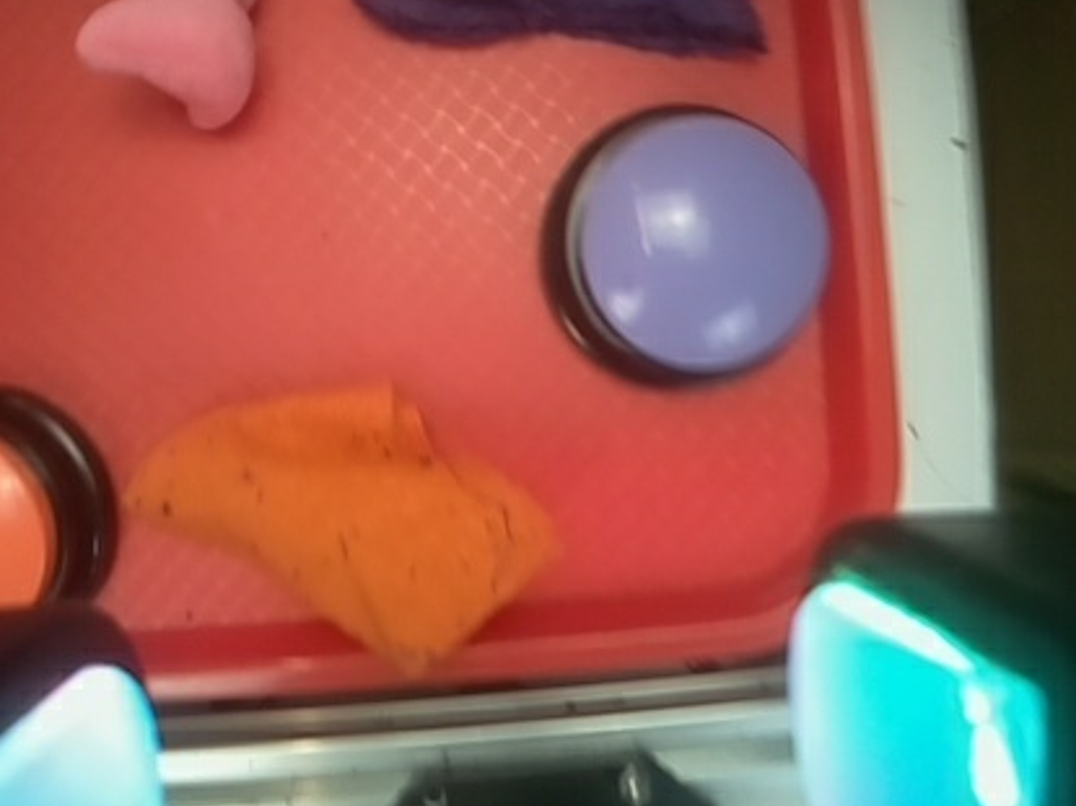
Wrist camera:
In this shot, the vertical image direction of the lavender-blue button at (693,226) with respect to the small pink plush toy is down.
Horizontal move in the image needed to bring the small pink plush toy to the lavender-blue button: right.
